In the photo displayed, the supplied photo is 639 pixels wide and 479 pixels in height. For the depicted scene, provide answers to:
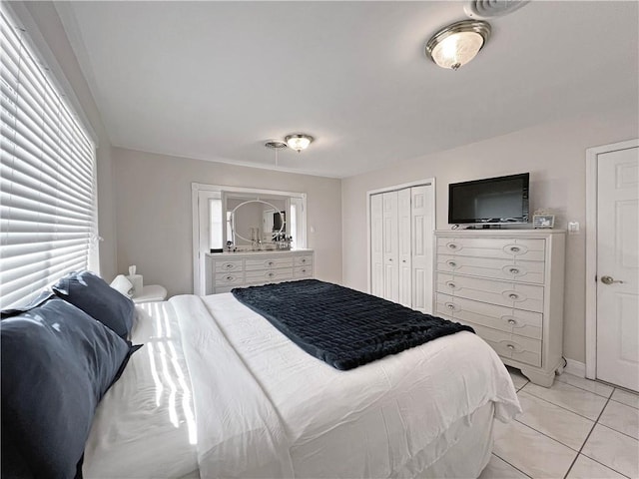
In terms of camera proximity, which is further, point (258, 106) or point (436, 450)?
point (258, 106)

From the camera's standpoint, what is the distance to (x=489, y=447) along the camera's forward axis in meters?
1.47

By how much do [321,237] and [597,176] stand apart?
3.58 metres

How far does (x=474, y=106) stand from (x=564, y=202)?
1.30 metres

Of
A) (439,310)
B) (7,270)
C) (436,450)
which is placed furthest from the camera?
(439,310)

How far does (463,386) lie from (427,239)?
2.78 meters

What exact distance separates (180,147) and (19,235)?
257 centimetres

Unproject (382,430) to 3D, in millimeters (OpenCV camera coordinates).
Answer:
(237, 716, 1017)

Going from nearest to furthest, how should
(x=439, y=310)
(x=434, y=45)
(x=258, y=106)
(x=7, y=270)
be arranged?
(x=7, y=270)
(x=434, y=45)
(x=258, y=106)
(x=439, y=310)

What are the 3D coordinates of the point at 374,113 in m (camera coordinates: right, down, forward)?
(0.49, -1.12, 2.40)

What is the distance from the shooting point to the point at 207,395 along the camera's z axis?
0.94 metres

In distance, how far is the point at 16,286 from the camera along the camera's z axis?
3.44 feet

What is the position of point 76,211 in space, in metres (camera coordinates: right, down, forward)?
(-1.64, -0.19, 1.84)

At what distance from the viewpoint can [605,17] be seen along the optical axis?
4.42 ft

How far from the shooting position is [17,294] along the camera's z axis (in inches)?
42.1

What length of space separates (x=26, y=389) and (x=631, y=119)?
3.84 m

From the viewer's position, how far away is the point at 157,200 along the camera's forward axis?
140 inches

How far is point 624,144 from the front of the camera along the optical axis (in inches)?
88.1

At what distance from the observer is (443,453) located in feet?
3.98

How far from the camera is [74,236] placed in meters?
1.80

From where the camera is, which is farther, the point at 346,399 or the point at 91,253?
the point at 91,253

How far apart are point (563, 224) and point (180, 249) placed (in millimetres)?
4388

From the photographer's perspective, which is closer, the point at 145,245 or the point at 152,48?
the point at 152,48
